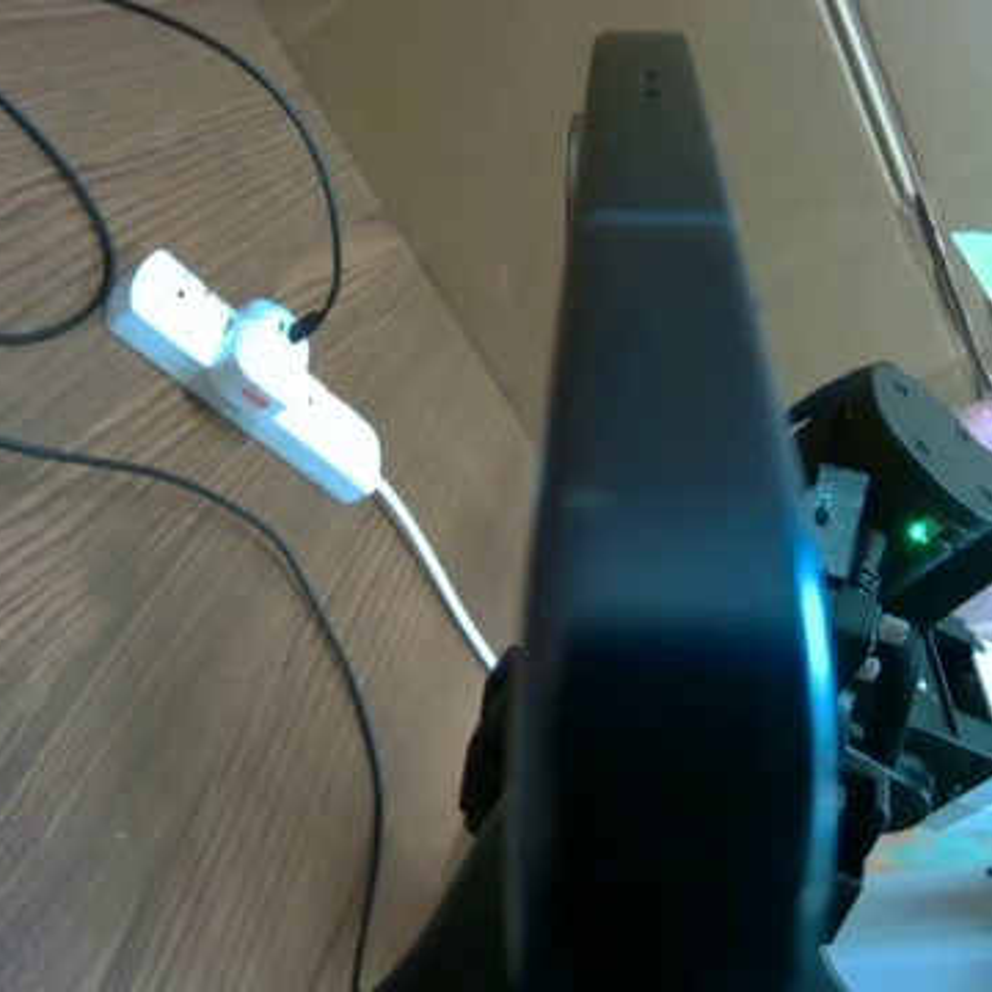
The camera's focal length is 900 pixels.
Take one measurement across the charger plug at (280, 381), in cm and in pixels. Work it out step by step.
Actual size ≈ 19.6 cm
Edge pixels: (131, 272), (378, 453)
Size in pixels = sqrt((378 - 131)^2 + (453 - 272)^2) = 306 px
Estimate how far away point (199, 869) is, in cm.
42.3
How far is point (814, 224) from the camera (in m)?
0.808
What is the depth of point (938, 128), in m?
0.754
